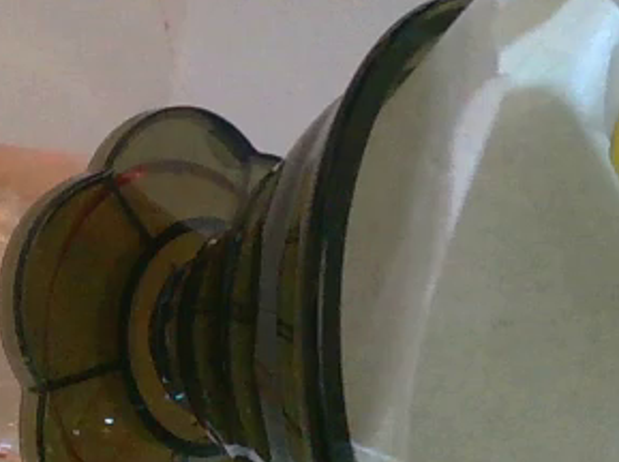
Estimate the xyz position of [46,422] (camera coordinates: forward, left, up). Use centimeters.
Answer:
(14.7, 4.7, -3.4)

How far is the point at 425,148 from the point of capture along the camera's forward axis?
0.360ft

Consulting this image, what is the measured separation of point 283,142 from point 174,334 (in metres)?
0.200

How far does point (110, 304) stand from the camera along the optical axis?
0.159 m

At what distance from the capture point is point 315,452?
3.90 inches

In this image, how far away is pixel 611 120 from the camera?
0.142 m

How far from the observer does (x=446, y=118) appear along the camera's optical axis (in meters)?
0.110

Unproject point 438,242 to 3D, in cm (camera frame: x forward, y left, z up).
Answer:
(10.7, -1.6, -0.1)

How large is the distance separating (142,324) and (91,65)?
0.454ft

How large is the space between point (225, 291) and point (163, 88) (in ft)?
0.589

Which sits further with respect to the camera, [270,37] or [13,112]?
[270,37]

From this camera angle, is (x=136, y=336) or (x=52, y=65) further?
(x=52, y=65)

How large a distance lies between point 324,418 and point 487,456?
31 mm

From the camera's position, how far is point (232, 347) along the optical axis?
0.422ft

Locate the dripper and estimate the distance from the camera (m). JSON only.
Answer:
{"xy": [208, 339], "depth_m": 0.140}

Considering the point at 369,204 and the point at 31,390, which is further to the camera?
the point at 31,390

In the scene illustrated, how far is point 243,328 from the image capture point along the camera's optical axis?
12.4 cm

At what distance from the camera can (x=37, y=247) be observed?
5.84 inches
